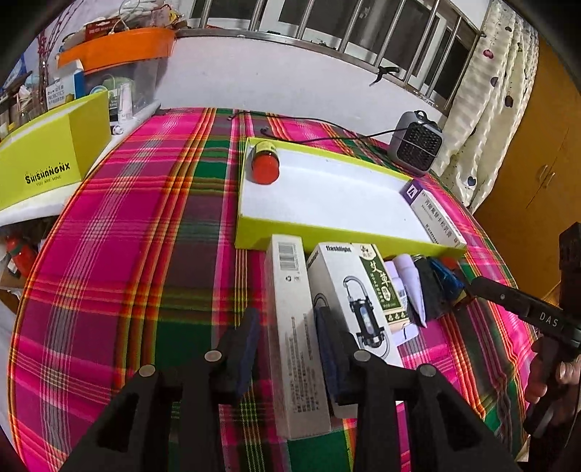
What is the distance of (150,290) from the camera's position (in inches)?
5.28

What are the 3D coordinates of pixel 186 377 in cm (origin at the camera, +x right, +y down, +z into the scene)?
(-3.5, 4.2, 6.3)

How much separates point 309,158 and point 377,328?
0.758 ft

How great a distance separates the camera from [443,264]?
19.6cm

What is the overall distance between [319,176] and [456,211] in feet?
1.133

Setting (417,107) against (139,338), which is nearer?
(139,338)

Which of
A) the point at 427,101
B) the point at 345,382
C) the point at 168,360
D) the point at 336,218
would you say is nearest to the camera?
the point at 345,382

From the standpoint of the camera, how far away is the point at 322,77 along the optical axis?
0.518 m

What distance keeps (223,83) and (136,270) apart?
61.4cm

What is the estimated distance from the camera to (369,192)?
0.288 metres

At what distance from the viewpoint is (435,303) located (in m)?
0.167

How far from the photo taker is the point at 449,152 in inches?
26.53

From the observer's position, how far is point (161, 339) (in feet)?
0.383

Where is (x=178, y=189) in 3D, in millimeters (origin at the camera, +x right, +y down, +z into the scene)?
(-114, -68, 205)

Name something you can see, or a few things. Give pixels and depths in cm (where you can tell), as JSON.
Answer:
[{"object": "purple-and-white box", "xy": [436, 214], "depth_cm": 25.4}, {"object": "small red-capped bottle", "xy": [265, 165], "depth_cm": 21.9}, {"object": "grey heater", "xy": [418, 145], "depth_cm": 38.1}, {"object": "long white box", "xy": [291, 283], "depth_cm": 12.6}, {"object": "lime tray", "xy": [327, 238]}, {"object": "flashlight box", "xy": [349, 291], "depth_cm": 12.2}]

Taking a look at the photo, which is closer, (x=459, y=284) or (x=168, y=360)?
(x=168, y=360)

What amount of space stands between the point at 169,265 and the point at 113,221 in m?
0.085

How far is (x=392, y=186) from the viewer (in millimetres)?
313
